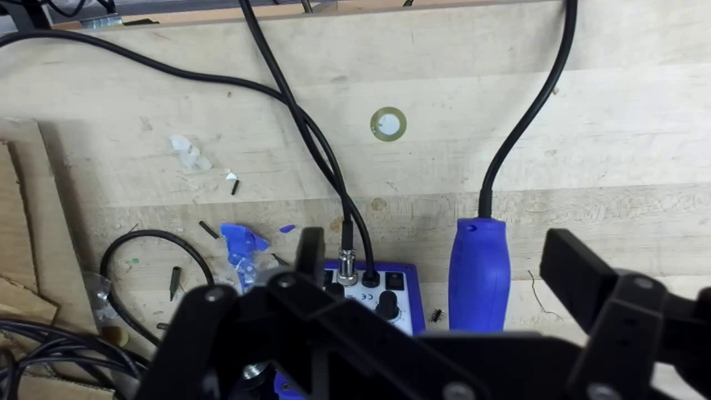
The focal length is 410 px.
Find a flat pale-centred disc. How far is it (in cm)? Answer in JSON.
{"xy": [389, 124], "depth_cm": 30.4}
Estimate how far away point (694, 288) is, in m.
0.369
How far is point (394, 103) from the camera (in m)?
0.296
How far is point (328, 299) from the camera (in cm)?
10.6
